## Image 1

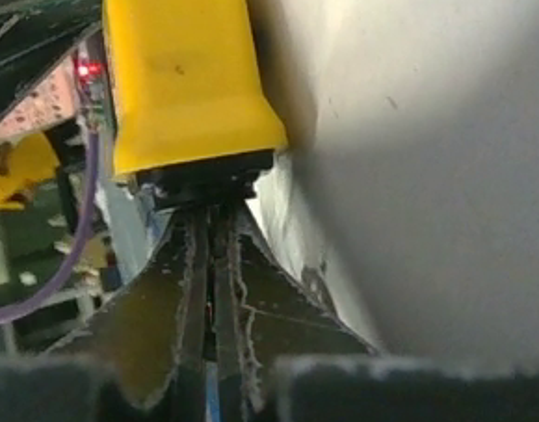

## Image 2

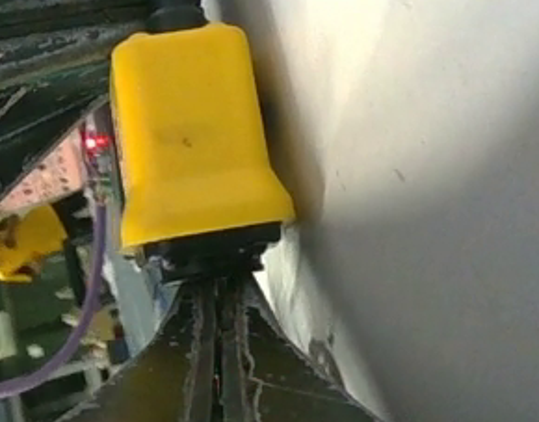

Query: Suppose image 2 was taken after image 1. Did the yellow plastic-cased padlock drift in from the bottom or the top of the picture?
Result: the top
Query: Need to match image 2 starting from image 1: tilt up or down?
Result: up
